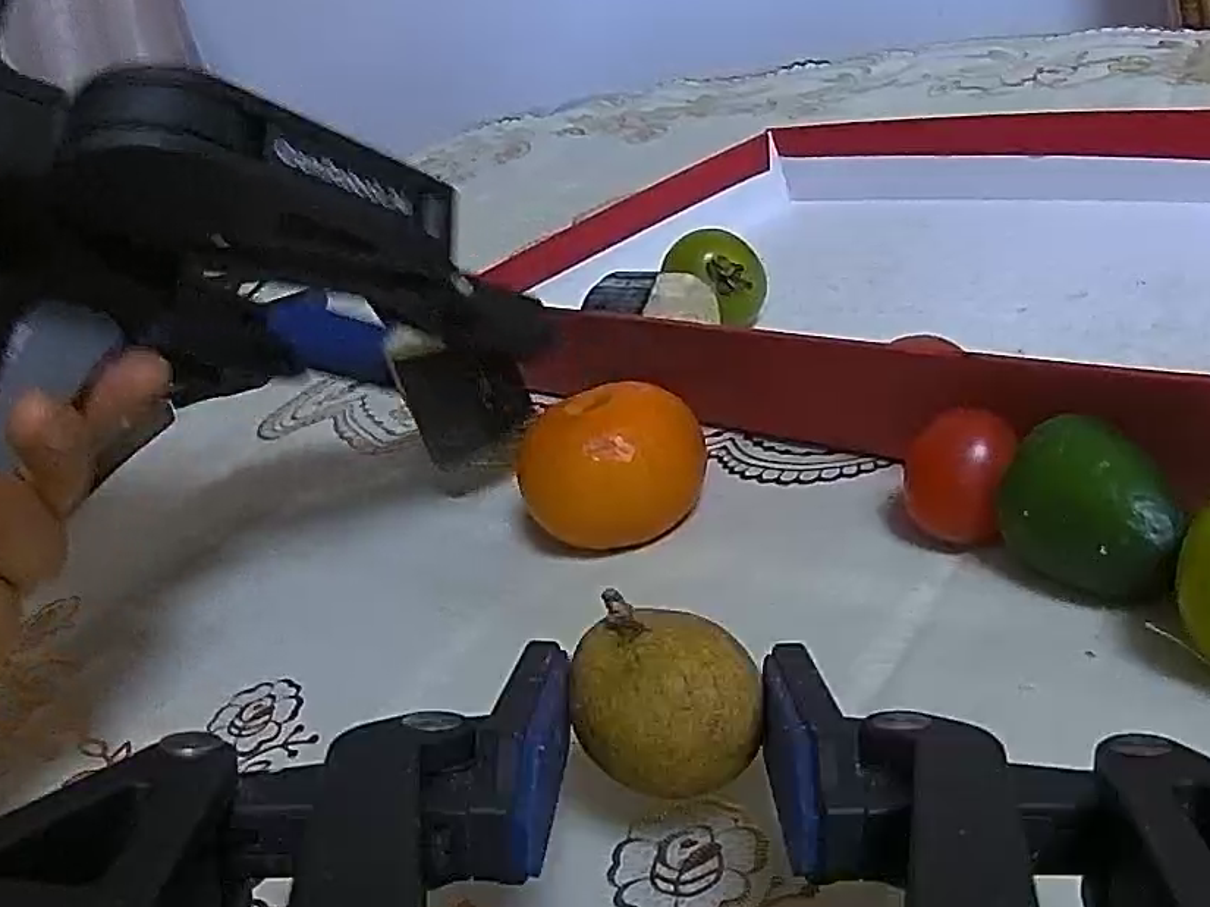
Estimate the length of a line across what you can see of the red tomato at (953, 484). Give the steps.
Physical size ≈ 2.8 cm
Endpoints: (940, 541), (971, 408)
Size in the image = √((971 - 940)² + (541 - 408)²) = 137 px
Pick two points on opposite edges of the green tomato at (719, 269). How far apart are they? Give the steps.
Physical size ≈ 3.4 cm
Endpoints: (682, 236), (762, 307)
Size in the image = √((762 - 682)² + (307 - 236)²) = 107 px
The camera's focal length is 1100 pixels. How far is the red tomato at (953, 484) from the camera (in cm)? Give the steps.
Depth = focal length × physical size / size in the image = 1100 × 2.8 / 137 = 22.5 cm
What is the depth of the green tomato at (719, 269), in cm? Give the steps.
Depth = focal length × physical size / size in the image = 1100 × 3.4 / 107 = 35.0 cm
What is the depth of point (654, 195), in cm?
43.4
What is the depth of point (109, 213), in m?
0.190
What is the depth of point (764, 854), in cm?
16.1
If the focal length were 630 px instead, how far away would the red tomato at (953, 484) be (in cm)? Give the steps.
Depth = focal length × physical size / size in the image = 630 × 2.8 / 137 = 12.9 cm
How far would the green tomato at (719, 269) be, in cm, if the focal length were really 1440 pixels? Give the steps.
Depth = focal length × physical size / size in the image = 1440 × 3.4 / 107 = 45.8 cm
